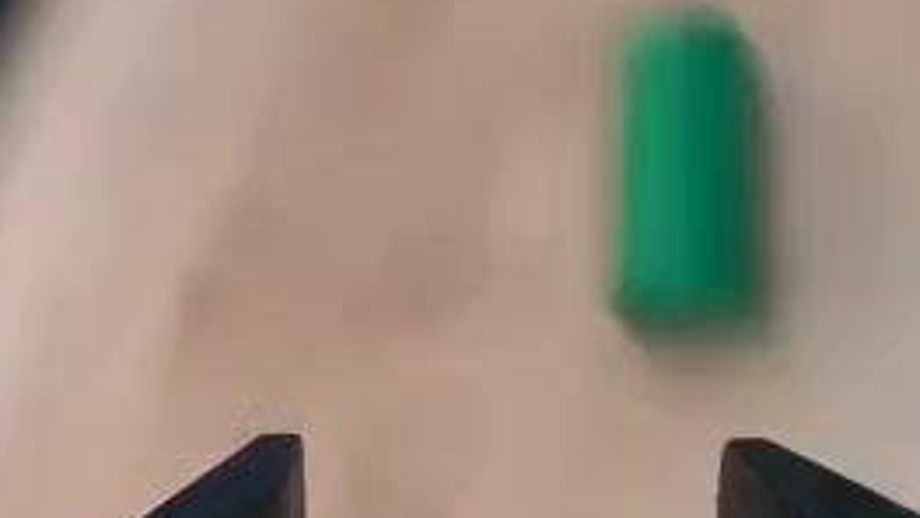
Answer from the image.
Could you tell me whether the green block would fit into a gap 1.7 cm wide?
no
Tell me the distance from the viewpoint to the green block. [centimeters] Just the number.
22.5
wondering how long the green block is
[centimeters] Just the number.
6.5
